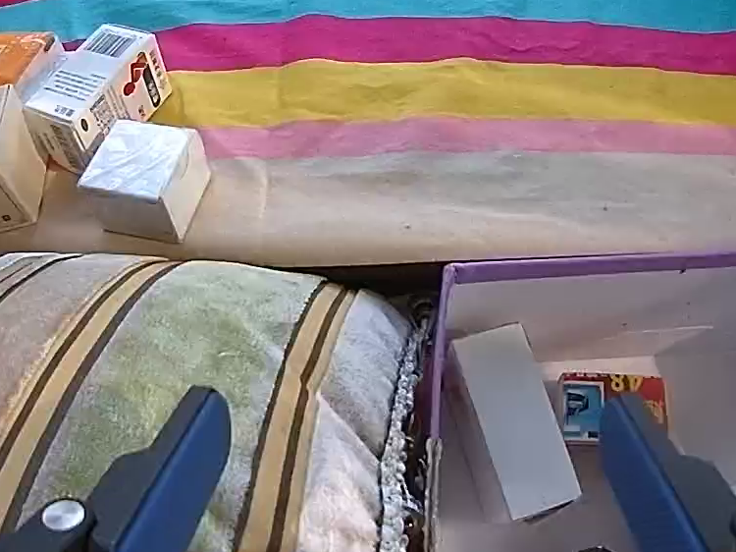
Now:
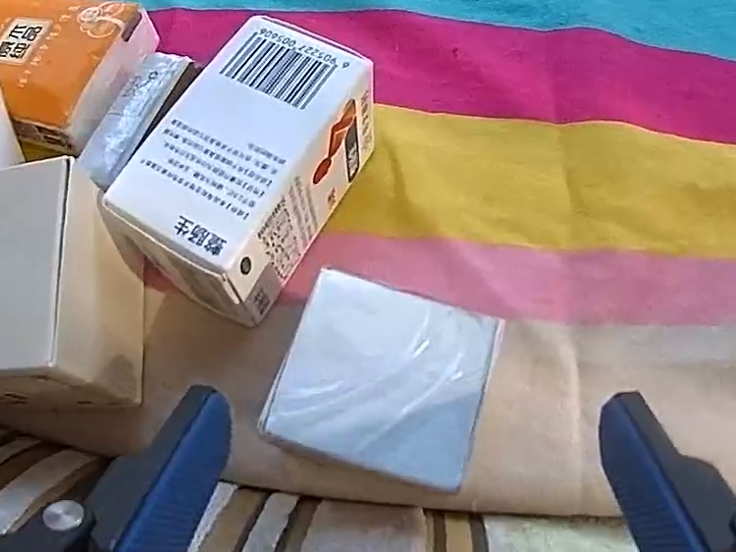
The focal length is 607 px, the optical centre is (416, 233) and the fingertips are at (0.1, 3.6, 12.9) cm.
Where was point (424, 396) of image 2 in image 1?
[145, 168]
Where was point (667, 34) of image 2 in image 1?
[372, 10]
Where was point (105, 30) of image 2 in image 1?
[34, 46]
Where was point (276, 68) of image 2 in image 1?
[109, 43]
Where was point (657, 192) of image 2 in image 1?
[334, 91]
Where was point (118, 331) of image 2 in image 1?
[28, 175]
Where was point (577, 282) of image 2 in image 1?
[273, 139]
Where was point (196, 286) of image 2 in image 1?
[67, 151]
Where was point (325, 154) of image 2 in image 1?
[129, 79]
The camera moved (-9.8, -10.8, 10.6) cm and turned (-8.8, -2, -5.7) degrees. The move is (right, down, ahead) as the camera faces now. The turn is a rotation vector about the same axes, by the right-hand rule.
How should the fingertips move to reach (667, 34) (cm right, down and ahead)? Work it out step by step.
Match in image 1: (372, 10)
Lens distortion: too large to triangulate
Depth ≈ 21.4 cm
Right of the camera ≈ 9.9 cm
Down from the camera ≈ -7.8 cm
Offset = (right, down, depth) - fingertips = (9.9, -7.8, 21.4) - (0.1, 3.6, 12.9) = (9.8, -11.4, 8.5) cm
Between the fingers? no
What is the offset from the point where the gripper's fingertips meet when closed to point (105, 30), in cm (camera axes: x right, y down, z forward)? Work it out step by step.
Match in image 1: (34, 46)
Lens distortion: too large to triangulate
Depth ≈ 16.6 cm
Right of the camera ≈ -9.8 cm
Down from the camera ≈ -6.4 cm
Offset = (right, down, depth) - fingertips = (-9.8, -6.4, 16.6) - (0.1, 3.6, 12.9) = (-9.9, -10.0, 3.7) cm
Between the fingers? no
